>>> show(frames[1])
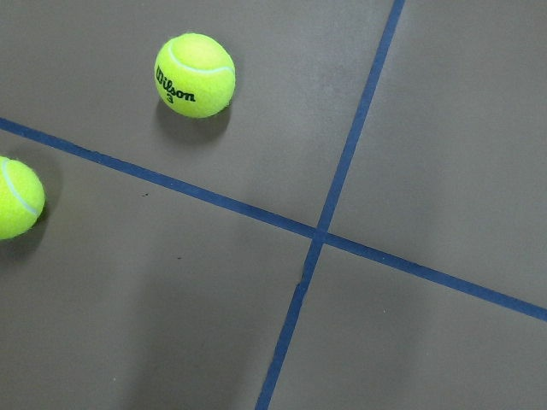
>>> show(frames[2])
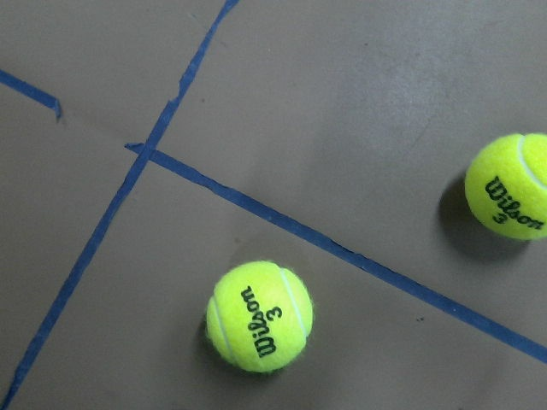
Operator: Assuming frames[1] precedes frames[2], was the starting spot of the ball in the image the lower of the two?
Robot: no
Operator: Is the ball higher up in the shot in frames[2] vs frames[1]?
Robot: no
